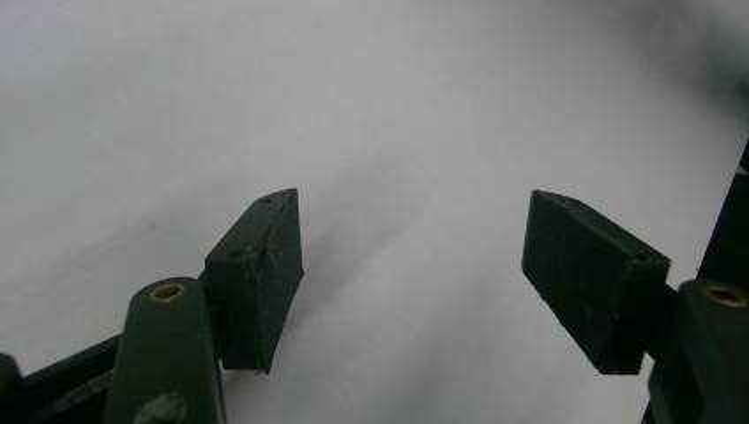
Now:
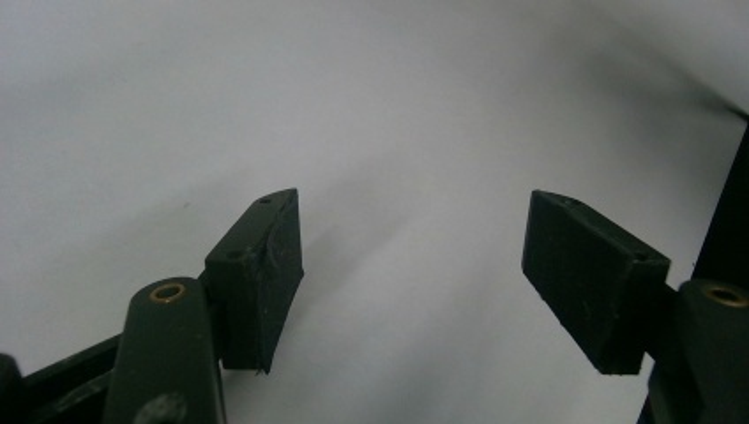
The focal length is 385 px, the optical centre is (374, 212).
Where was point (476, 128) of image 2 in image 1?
[464, 132]
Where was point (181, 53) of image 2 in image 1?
[148, 64]
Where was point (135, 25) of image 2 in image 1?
[99, 35]
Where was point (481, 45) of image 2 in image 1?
[471, 43]
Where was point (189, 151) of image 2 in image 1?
[157, 167]
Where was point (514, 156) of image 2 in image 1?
[506, 161]
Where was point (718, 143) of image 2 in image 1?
[725, 140]
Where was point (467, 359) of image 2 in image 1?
[451, 379]
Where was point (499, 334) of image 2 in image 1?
[486, 352]
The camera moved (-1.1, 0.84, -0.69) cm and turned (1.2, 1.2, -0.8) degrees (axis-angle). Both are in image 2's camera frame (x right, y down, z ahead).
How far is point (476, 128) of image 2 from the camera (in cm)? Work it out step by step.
In image 1: (464, 132)
Lens distortion: small
Without the rotation = (464, 132) rotated by (-1.2, -1.2, 0.8) degrees = (456, 142)
Disparity in x = 456 - 476 = -20 px
Pixels from centre = 456 - 374 = 82 px
Depth = (focal length · move right - pixels from centre · move ahead) / disparity = (385 · (-1.1) - 82 · (-0.69)) / (-20) = (-423.5 - (-56.58)) / (-20) = -366.92 / (-20) = 18.3 cm
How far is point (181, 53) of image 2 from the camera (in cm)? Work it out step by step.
In image 1: (148, 64)
Lens distortion: small
Without the rotation = (148, 64) rotated by (-1.2, -1.2, 0.8) degrees = (141, 68)
Disparity in x = 141 - 181 = -40 px
Pixels from centre = 141 - 374 = -233 px
Depth = (focal length · move right - pixels from centre · move ahead) / disparity = (385 · (-1.1) - (-233) · (-0.69)) / (-40) = (-423.5 - 160.77) / (-40) = -584.27 / (-40) = 14.6 cm
